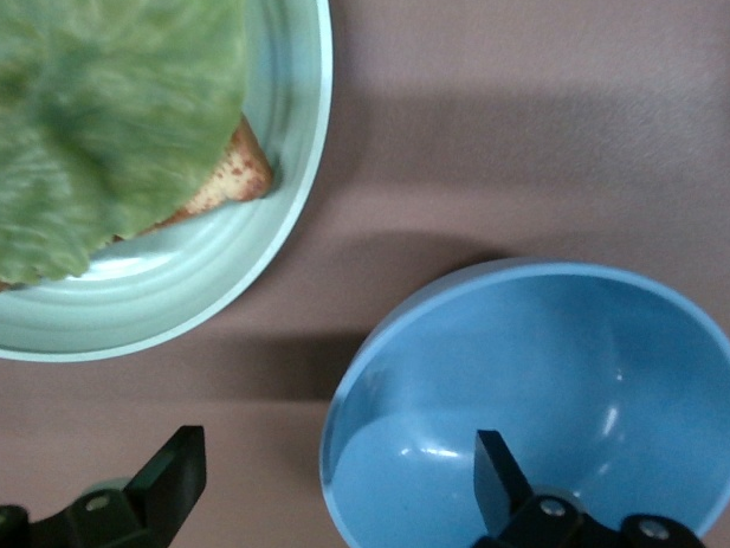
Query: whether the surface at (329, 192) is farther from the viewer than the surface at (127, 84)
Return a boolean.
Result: True
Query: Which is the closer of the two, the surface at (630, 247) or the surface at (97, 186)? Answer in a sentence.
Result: In the comparison between the surface at (630, 247) and the surface at (97, 186), the closer to the camera is the surface at (97, 186).
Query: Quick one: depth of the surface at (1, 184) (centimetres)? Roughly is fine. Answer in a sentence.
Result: From the lens, the surface at (1, 184) is about 13 cm away.
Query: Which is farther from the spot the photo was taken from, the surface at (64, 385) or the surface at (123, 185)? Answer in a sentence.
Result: Checking the surface at (64, 385) against the surface at (123, 185), the farther from the camera turns out to be the surface at (64, 385).
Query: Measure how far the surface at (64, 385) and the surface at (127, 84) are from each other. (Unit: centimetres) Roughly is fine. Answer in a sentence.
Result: The surface at (64, 385) and the surface at (127, 84) are 14 cm apart.
